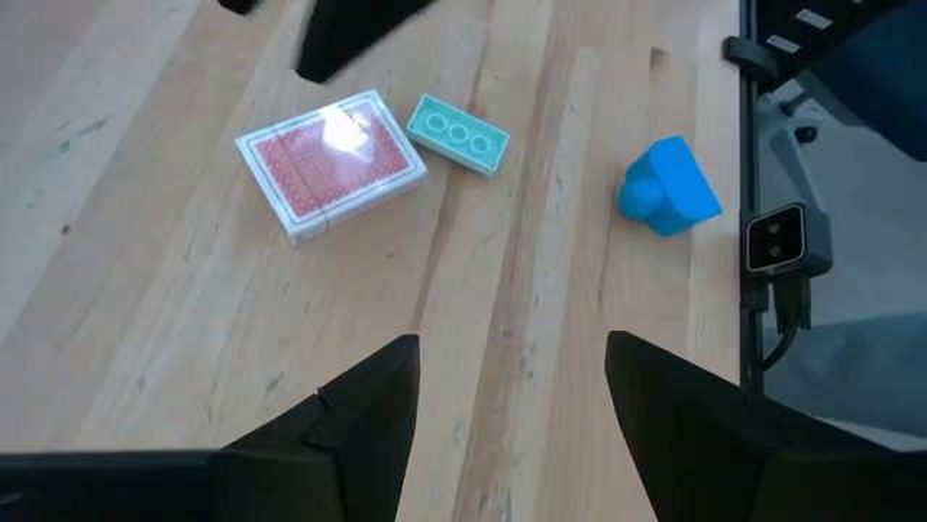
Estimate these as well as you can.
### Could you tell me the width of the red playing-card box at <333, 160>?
Roughly 0.089 metres

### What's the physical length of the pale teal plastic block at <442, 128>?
Roughly 0.065 metres

